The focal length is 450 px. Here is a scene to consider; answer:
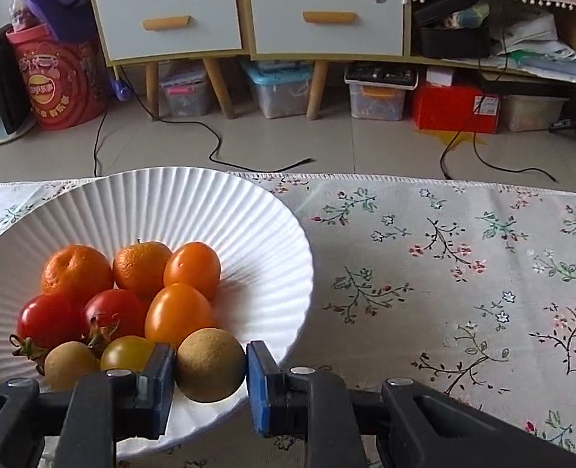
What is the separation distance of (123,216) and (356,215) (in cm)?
16.1

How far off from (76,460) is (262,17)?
1060mm

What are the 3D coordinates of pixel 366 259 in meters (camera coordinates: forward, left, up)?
(0.288, -0.051, -0.016)

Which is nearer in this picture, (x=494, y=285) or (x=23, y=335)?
(x=23, y=335)

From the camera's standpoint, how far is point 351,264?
28.6 cm

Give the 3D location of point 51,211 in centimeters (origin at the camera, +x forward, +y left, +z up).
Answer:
(27.7, 16.1, 1.7)

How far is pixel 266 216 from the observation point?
25.7 centimetres

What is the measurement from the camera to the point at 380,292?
267mm

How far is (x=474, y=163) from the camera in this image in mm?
985

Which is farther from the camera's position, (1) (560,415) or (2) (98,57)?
(2) (98,57)

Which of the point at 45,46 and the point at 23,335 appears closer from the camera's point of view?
the point at 23,335

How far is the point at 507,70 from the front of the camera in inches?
38.23

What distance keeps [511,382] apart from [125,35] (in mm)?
1111

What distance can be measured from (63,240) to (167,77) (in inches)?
38.86

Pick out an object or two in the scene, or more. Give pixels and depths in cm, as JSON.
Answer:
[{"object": "brown longan", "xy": [212, 365], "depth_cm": 12.6}, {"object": "floral tablecloth", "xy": [485, 273], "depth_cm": 27.5}, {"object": "red canister", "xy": [56, 86], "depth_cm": 113.7}]

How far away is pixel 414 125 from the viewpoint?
112.7 centimetres

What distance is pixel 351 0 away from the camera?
0.92 m

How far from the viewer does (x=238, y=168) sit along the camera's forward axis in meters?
1.00
